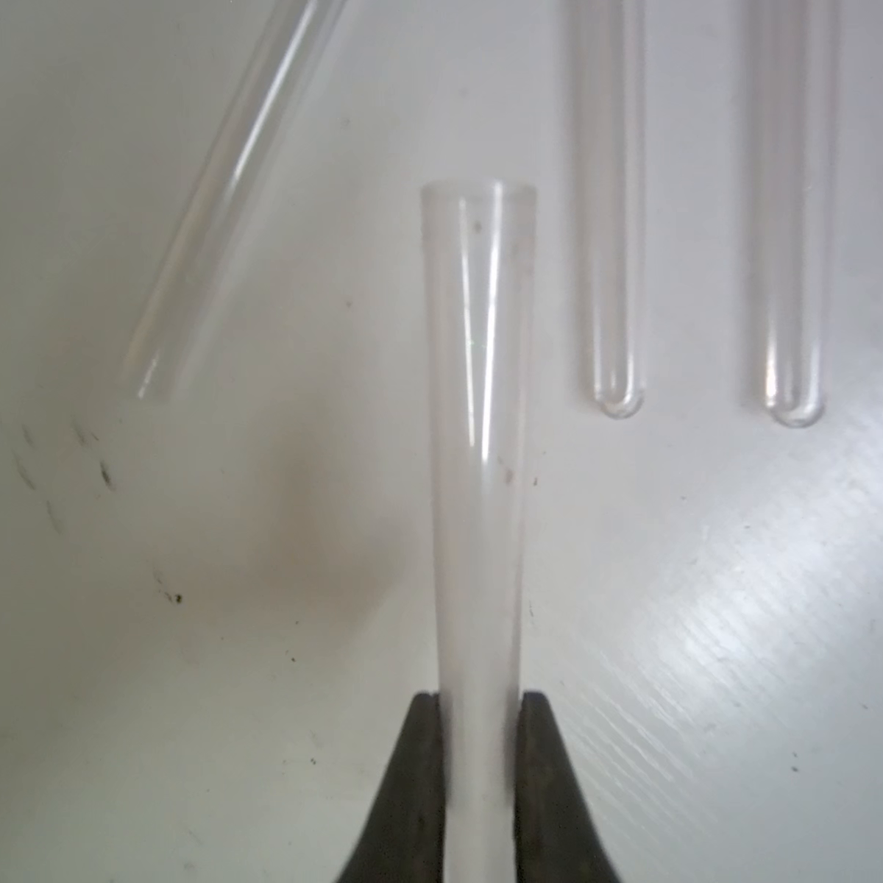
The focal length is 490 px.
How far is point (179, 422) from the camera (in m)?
0.159
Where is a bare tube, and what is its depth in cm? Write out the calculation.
Location: (155, 372)
Opposite edges: (197, 181), (249, 202)
Size in pixels = sqrt((249 - 197)^2 + (202 - 181)^2) = 56 px
Real size: about 1.8 cm
Depth = focal length * real size / size in pixels = 490 * 1.8 / 56 = 15.8 cm
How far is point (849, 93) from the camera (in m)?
0.131
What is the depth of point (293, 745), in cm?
16.5
